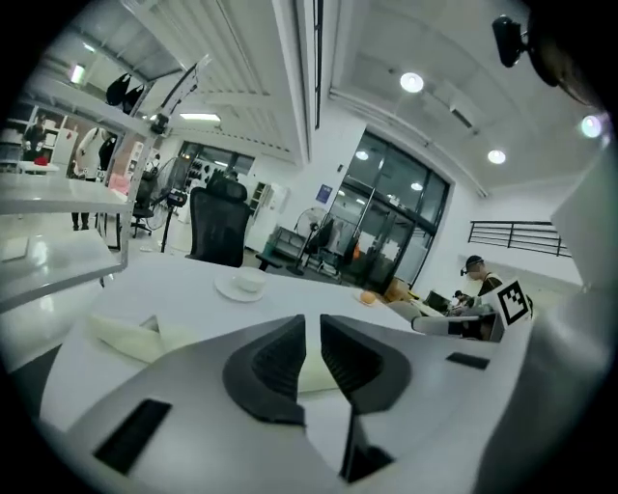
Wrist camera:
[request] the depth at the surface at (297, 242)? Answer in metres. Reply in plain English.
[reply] The camera sees the surface at (297, 242) at a depth of 3.581 metres.
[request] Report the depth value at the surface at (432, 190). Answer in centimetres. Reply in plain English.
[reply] In this image, the depth of the surface at (432, 190) is roughly 377.3 centimetres.
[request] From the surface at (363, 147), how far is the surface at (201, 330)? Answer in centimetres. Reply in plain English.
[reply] In the real scene, the surface at (363, 147) and the surface at (201, 330) are separated by 486.5 centimetres, point to point.
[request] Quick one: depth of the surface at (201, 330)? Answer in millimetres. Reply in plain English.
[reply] The surface at (201, 330) sits 220 millimetres from the camera.
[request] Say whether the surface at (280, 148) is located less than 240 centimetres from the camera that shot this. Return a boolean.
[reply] False
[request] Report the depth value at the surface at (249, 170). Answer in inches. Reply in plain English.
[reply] The z-distance from the camera to the surface at (249, 170) is 136.2 inches.
